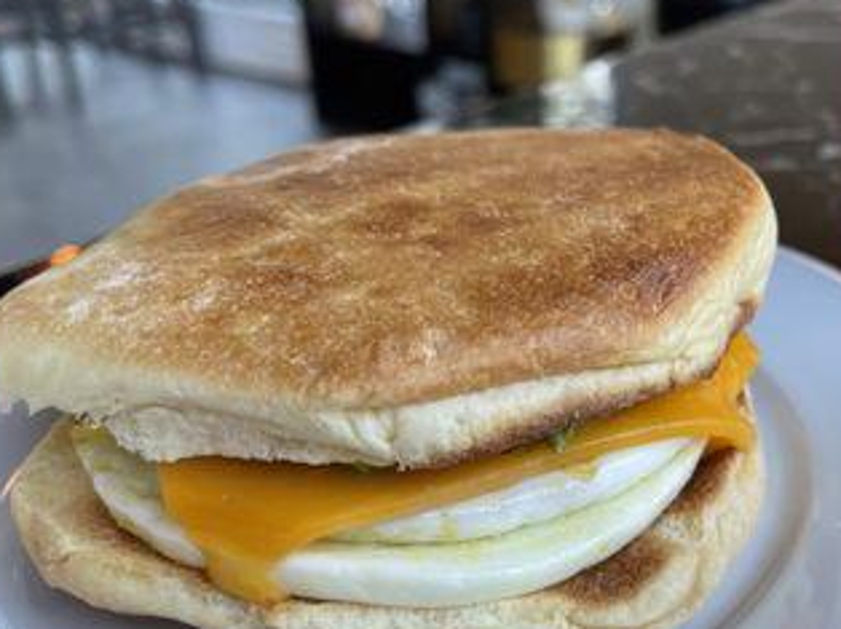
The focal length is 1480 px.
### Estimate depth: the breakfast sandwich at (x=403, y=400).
The depth is 20.5 cm.

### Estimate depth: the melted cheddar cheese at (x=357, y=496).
The depth is 21.8 cm.

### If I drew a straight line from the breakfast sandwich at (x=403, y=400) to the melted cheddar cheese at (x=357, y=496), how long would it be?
Straight line: 2.2 cm.

